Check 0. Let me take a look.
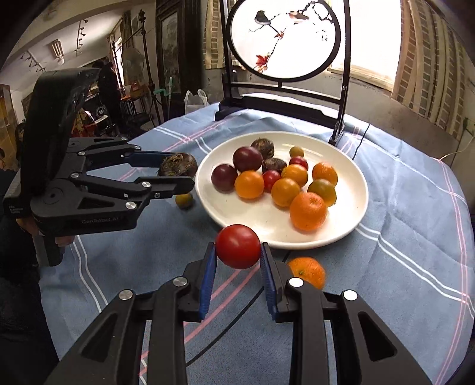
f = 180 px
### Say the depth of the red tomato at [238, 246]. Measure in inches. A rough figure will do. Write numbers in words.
Four inches

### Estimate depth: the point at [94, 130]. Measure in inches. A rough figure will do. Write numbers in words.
Seventy-seven inches

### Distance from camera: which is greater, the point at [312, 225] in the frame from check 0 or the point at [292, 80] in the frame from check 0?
The point at [292, 80] in the frame from check 0

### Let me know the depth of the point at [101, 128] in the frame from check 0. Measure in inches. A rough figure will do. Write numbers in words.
One hundred inches

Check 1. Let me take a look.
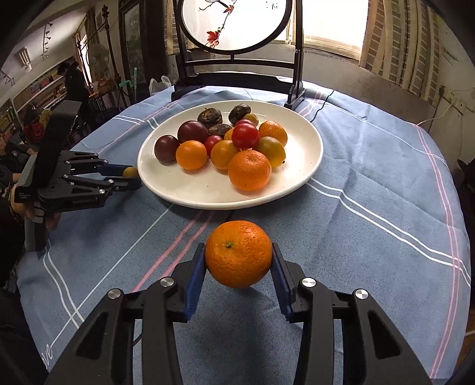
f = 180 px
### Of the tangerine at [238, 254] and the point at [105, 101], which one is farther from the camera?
The point at [105, 101]

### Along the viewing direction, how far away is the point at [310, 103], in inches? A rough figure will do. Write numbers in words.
Fifteen inches

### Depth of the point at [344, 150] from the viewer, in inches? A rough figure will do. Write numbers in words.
Ten inches

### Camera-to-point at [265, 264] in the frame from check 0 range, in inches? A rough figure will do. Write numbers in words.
Four inches

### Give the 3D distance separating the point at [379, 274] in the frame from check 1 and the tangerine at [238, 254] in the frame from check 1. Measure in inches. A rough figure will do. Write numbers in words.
Six inches

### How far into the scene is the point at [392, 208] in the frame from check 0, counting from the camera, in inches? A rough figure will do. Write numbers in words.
Nine inches

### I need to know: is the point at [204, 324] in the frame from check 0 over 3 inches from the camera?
Yes

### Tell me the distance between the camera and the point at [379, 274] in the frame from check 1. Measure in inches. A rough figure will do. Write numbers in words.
Five inches

